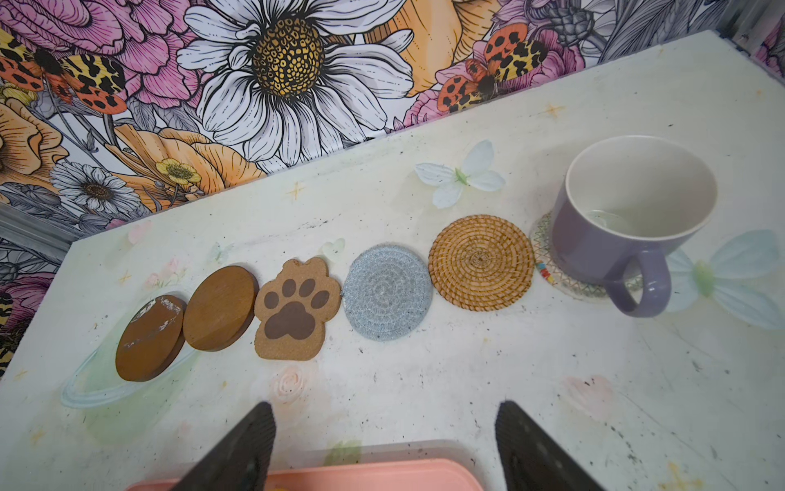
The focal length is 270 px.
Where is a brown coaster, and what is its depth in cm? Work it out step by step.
Location: (481, 260)
Edges: (429, 262), (534, 262)
Apparent span = 534 - 429 = 105 px
True span ≈ 10.6 cm
Depth = focal length · true span / apparent span = 270 · 10.6 / 105 = 27.3 cm
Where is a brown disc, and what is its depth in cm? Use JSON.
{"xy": [151, 340], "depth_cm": 37.4}
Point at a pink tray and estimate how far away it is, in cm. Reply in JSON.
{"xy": [434, 474], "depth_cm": 22.6}
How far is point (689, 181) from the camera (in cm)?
19.4
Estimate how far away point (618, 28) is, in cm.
36.5
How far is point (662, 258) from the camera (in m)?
0.180
